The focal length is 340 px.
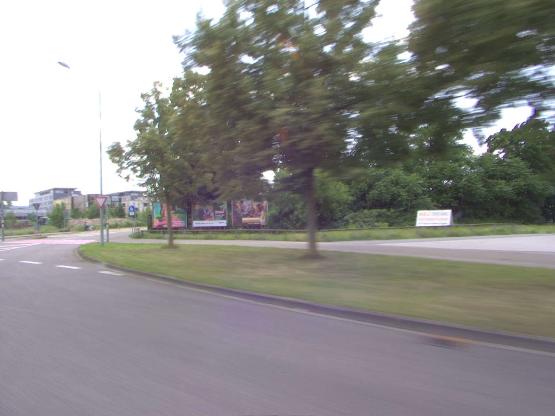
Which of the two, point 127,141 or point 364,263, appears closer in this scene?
point 364,263

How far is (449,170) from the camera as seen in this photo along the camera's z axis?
135 ft

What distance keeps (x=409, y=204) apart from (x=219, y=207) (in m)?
20.3

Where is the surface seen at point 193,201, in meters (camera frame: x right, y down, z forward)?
(-8.78, -0.59, 35.32)

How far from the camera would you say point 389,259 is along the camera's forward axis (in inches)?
516

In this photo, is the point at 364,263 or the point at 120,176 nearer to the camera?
the point at 364,263

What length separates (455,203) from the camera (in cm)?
3945

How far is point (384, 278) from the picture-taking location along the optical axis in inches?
363

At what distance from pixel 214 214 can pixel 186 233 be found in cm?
351

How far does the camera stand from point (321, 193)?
32.2m

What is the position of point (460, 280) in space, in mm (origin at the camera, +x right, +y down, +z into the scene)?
(4710, 1802, 8834)

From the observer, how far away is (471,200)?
3934 cm

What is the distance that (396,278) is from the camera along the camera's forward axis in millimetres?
9138

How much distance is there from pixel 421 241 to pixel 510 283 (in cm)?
1211

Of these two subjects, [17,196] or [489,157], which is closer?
[17,196]

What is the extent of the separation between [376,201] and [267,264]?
30.6 m

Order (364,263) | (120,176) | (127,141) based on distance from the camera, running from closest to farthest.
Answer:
1. (364,263)
2. (127,141)
3. (120,176)

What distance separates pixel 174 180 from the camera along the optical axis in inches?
662

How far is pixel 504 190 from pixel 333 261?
34876 millimetres

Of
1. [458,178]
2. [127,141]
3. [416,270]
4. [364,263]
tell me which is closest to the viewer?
[416,270]

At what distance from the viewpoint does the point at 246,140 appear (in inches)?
437

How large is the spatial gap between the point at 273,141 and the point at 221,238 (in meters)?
17.1

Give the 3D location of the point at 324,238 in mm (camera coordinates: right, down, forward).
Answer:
(3053, 1886, 22009)
